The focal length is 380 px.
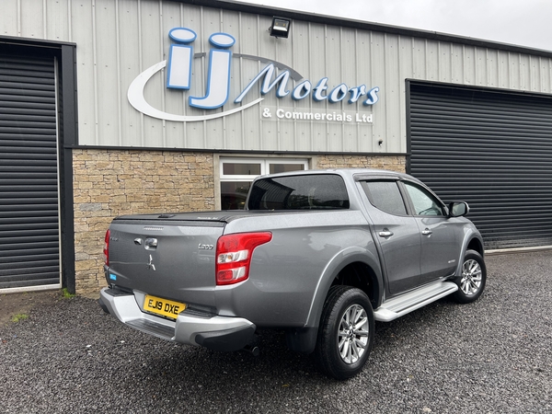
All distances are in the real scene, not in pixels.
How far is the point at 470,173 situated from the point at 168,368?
335 inches

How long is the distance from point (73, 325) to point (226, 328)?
3291 mm

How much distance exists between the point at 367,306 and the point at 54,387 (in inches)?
106

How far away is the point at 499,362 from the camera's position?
337cm

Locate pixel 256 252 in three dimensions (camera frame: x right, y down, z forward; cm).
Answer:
(-13, 31, 256)

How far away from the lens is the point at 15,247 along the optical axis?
6.21 meters

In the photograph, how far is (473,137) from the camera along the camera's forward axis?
9328 millimetres

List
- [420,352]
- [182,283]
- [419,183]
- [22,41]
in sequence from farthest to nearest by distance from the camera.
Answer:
[22,41] > [419,183] > [420,352] > [182,283]

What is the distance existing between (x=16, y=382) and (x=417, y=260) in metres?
3.90

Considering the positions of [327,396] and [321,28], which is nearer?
[327,396]

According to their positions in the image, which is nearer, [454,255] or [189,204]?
[454,255]

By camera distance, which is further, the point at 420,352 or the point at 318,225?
the point at 420,352

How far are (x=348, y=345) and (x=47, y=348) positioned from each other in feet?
10.4

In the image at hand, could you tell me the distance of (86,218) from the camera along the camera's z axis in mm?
6141

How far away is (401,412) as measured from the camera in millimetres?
2646

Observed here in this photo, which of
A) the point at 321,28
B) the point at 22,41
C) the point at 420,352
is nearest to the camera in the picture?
the point at 420,352

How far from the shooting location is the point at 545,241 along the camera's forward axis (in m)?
10.1

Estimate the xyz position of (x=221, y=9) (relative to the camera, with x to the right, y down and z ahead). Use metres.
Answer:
(-0.99, -3.59, 6.89)

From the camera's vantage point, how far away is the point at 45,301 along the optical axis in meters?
5.80

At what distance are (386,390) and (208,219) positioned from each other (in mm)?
1911

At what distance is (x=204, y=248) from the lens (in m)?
2.55

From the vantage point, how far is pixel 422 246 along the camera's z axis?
4.07m

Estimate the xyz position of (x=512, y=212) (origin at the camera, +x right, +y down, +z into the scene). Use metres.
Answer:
(6.06, 0.13, 9.70)
